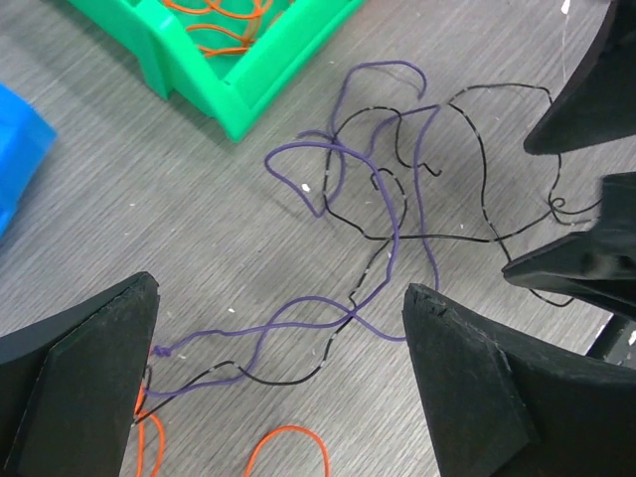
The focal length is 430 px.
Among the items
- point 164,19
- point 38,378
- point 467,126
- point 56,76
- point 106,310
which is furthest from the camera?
point 467,126

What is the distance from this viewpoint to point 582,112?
20.8cm

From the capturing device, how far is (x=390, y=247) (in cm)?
25.2

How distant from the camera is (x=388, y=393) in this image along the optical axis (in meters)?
0.24

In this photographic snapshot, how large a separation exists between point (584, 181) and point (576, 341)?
10.2 centimetres

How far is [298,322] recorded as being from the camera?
0.23 m

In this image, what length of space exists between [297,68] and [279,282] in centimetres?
11.4

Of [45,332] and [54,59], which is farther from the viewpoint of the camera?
[54,59]

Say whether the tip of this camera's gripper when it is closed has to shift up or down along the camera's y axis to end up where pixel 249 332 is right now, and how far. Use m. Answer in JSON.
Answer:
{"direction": "down", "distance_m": 0.027}

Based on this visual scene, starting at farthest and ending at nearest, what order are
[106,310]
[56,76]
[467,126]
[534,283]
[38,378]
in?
[467,126]
[56,76]
[534,283]
[106,310]
[38,378]

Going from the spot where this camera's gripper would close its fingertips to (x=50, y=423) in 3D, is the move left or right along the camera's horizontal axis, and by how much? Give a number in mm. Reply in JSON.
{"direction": "left", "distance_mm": 38}

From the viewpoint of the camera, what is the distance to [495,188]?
273 mm

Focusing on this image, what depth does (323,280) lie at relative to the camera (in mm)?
241

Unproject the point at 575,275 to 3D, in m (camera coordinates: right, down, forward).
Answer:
(0.096, 0.014, 0.165)

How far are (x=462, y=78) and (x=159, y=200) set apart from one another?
0.669 ft

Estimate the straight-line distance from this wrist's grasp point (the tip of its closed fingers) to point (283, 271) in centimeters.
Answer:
8.9

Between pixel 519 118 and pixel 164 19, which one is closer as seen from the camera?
pixel 164 19

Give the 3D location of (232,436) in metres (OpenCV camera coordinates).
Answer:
(-0.044, 0.102, 0.217)

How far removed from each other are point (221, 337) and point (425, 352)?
5.10 inches

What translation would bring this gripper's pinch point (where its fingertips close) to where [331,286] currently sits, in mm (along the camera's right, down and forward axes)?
(20, 8, 92)

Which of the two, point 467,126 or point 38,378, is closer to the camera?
point 38,378

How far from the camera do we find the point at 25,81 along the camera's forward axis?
0.23m

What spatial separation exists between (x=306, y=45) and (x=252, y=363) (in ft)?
0.56

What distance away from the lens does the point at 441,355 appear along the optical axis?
11.5 cm

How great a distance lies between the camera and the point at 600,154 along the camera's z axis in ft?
0.96

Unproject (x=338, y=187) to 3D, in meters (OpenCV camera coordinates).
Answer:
(0.011, -0.030, 0.251)

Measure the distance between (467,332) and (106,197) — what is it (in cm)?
19.8
